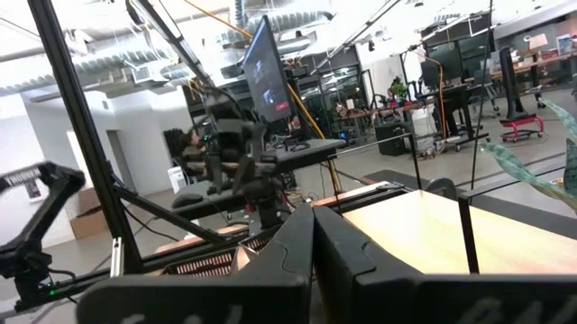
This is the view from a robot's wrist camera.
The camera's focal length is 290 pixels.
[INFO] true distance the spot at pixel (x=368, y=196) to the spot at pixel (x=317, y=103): 4.1 meters
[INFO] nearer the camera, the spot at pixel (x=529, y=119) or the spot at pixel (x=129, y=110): the spot at pixel (x=529, y=119)
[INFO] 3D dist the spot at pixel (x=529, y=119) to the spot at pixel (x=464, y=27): 1.8 meters
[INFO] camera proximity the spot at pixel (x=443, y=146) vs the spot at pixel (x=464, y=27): the spot at pixel (x=443, y=146)
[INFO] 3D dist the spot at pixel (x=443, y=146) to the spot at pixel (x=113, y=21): 4.3 meters
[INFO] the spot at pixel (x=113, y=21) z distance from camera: 3.3 meters
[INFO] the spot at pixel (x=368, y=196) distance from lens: 0.8 meters
